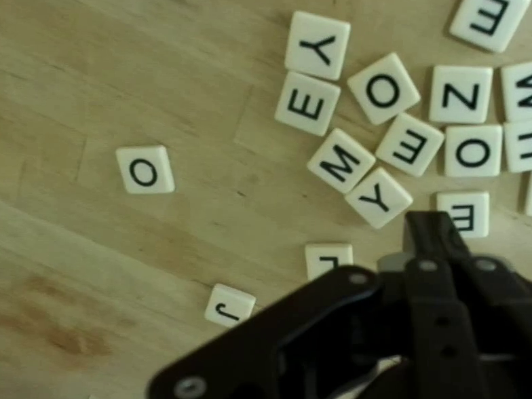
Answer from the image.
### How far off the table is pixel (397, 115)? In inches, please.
around 0.0 inches

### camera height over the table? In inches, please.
around 6.6 inches

